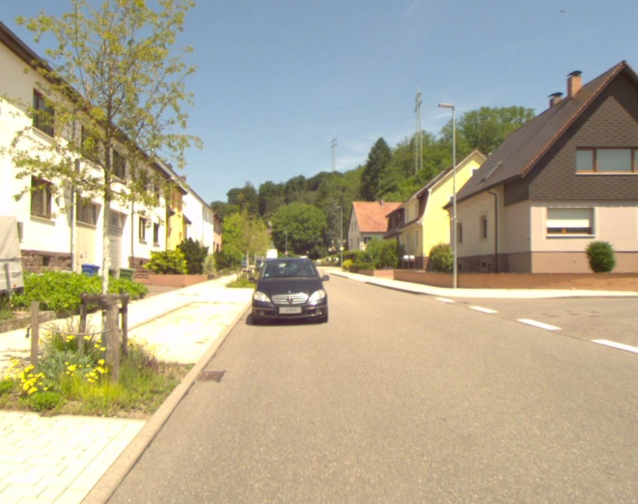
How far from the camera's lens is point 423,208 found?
146 ft

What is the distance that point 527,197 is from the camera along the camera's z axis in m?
24.6

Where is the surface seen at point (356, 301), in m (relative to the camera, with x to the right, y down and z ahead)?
(1.40, 1.90, 20.01)

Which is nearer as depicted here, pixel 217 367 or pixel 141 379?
pixel 141 379

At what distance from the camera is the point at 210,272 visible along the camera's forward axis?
1508 inches

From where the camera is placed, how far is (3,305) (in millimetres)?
10392

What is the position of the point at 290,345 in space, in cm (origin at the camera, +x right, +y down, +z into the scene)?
(-56, 177, 978)

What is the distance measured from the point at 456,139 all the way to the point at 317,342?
634 inches

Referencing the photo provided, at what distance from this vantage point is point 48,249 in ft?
55.9

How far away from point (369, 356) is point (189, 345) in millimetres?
3406

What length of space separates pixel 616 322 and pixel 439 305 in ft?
18.6

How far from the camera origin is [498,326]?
1218 cm

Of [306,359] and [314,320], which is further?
[314,320]

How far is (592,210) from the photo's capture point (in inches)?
969

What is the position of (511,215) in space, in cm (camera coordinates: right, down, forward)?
(964, -183, 2675)

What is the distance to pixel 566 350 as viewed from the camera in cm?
913

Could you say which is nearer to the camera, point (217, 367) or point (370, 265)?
point (217, 367)

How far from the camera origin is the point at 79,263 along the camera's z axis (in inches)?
803

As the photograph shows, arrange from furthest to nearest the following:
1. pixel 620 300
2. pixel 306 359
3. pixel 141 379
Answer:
pixel 620 300 > pixel 306 359 > pixel 141 379

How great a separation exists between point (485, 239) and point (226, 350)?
23.5 metres

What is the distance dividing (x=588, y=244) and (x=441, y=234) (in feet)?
63.9

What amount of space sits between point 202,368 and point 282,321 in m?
4.01

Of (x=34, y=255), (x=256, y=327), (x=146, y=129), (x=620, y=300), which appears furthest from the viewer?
(x=620, y=300)
